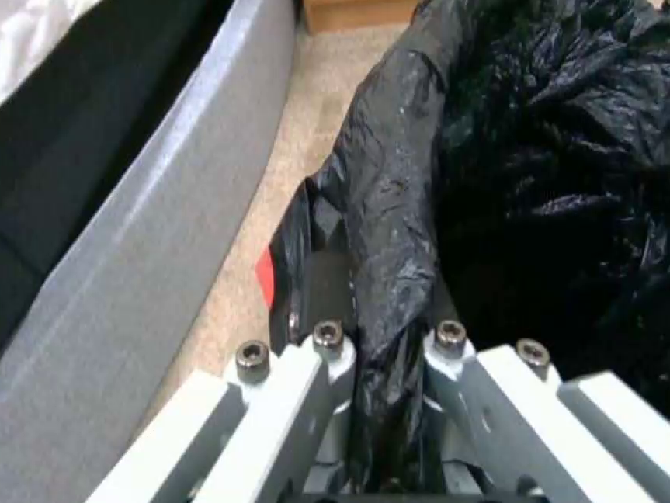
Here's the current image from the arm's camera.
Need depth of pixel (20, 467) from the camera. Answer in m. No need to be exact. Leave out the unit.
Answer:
0.36
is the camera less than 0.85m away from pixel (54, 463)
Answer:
yes
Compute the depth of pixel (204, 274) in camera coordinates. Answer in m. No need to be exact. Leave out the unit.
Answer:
0.56
